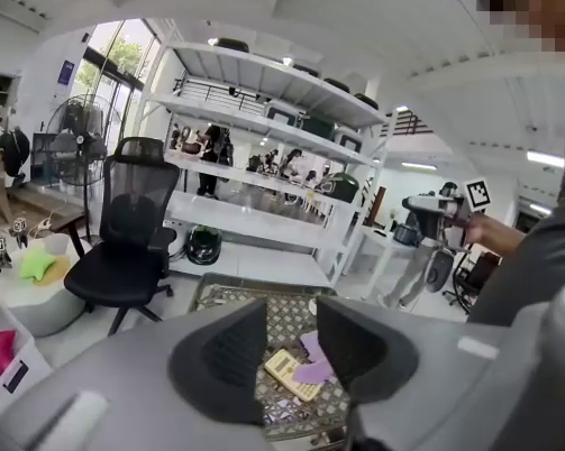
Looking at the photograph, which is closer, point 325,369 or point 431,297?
point 325,369

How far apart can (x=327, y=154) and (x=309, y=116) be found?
0.487 metres

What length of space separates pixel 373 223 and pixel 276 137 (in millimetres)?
4242

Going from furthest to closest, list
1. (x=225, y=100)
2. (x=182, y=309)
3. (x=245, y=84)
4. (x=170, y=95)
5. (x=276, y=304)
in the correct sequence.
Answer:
(x=225, y=100) → (x=245, y=84) → (x=182, y=309) → (x=170, y=95) → (x=276, y=304)

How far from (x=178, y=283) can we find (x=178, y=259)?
203 millimetres

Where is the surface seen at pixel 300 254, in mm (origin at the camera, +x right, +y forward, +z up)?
(229, 2139, -368)

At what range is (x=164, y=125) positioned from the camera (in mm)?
3970

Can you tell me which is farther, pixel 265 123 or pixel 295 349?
pixel 265 123

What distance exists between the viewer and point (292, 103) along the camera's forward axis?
147.9 centimetres

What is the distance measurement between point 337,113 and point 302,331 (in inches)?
69.90

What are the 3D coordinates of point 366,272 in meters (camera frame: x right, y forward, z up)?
(1.358, 2.529, -0.766)

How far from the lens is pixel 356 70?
4.888ft

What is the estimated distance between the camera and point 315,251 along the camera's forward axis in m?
2.162

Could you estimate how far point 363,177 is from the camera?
1582 mm

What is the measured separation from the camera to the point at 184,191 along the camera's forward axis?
2338 millimetres

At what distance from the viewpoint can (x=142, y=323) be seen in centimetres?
85.0

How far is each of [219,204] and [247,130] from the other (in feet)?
2.580

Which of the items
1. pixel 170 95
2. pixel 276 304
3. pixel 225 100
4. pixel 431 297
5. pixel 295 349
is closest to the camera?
pixel 295 349

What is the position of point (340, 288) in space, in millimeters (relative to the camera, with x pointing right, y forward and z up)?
(701, 1922, -773)

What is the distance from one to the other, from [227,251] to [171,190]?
3.019ft

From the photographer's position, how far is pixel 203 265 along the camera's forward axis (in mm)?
1379

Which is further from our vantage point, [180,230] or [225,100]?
[225,100]

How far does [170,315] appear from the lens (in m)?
0.998
